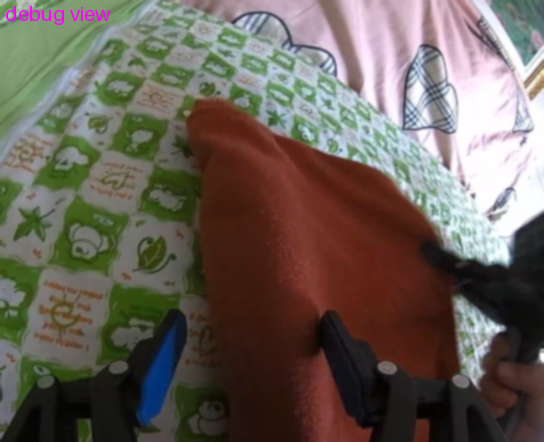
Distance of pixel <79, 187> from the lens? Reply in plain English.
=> Looking through the camera, pixel <79, 187> is about 5.3in away.
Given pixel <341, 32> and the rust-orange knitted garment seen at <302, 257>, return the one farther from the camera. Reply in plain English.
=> From the camera's viewpoint, the farther of pixel <341, 32> and the rust-orange knitted garment seen at <302, 257> is pixel <341, 32>.
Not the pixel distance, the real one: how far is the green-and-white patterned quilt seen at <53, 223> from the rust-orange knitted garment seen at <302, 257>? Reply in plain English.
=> The Euclidean distance from the green-and-white patterned quilt seen at <53, 223> to the rust-orange knitted garment seen at <302, 257> measures 5.6in.
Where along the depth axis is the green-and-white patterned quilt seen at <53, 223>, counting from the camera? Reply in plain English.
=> The distance from the camera to the green-and-white patterned quilt seen at <53, 223> is 4.6in.
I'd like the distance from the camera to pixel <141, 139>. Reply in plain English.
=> The z-distance from the camera to pixel <141, 139> is 7.2in.
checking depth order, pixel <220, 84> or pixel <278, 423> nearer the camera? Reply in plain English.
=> Of the two, pixel <220, 84> and pixel <278, 423>, the one nearest the camera is pixel <278, 423>.
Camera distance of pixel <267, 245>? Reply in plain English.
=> Along the camera's viewing axis, pixel <267, 245> is 5.2in out.
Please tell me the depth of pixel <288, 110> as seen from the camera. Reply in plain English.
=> The camera is separated from pixel <288, 110> by 11.8in.
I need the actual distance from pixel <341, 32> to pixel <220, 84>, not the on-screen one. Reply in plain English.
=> Pixel <341, 32> and pixel <220, 84> sit about 10.0in from each other.
